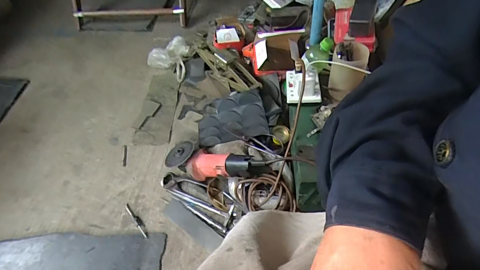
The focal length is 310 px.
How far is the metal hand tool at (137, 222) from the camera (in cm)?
76.8
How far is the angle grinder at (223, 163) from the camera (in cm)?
76.6
